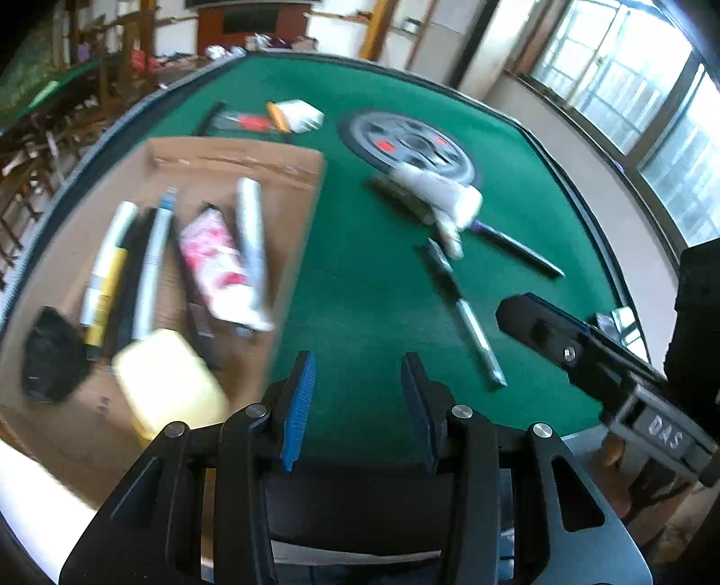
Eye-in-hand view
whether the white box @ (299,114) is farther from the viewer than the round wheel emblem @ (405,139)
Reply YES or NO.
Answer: NO
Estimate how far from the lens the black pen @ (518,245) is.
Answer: Around 27.8 centimeters
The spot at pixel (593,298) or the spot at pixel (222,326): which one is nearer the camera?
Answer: The spot at pixel (222,326)
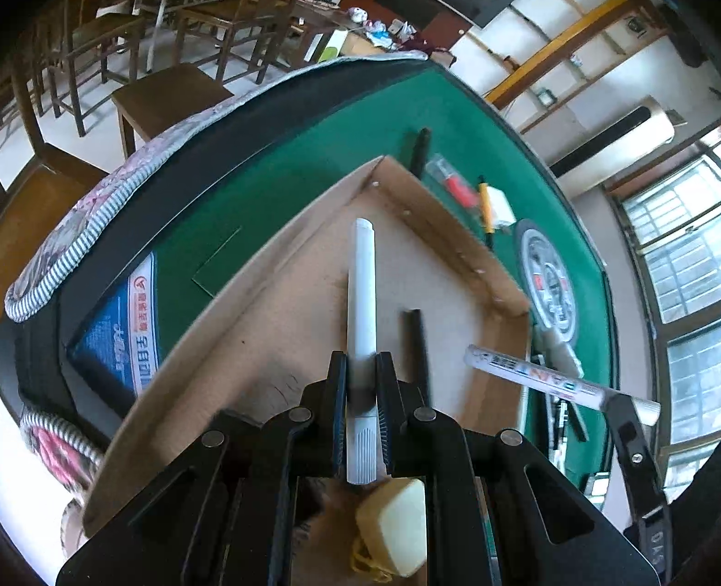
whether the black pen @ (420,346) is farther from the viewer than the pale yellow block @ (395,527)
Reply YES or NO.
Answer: YES
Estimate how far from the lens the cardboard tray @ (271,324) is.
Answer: Around 14.7 centimeters
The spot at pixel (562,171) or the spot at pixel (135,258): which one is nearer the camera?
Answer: The spot at pixel (135,258)
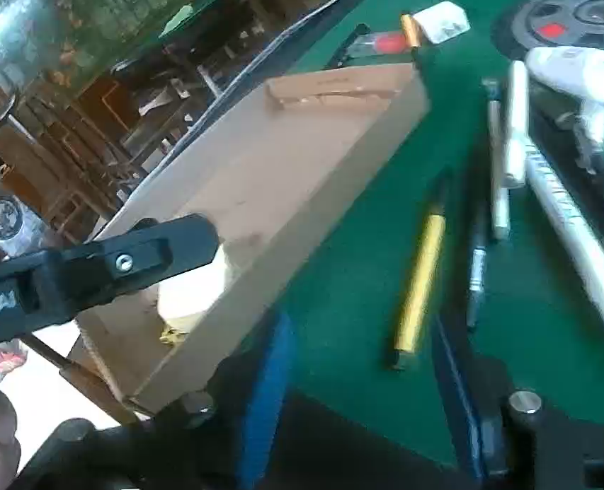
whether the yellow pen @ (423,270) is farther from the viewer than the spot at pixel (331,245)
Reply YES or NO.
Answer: NO
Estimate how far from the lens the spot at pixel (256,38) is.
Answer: Around 182.4 centimeters
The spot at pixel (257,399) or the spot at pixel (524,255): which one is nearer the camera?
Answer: The spot at pixel (257,399)
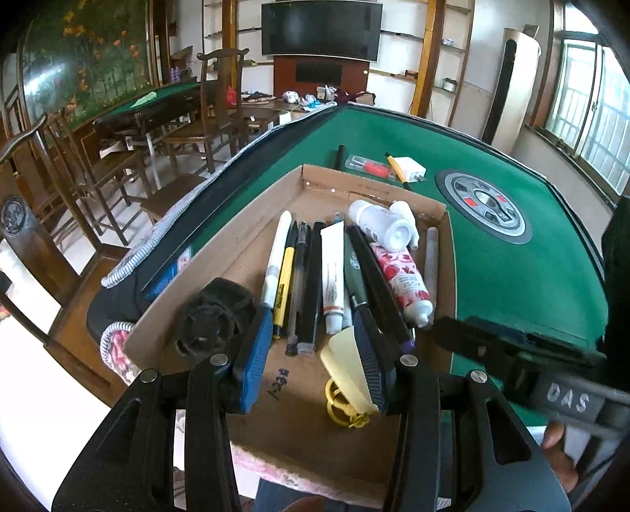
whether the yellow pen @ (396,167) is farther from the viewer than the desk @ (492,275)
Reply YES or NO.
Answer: YES
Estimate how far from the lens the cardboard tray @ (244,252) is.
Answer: Around 23.3 centimeters
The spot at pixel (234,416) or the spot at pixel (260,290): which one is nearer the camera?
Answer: The spot at pixel (234,416)
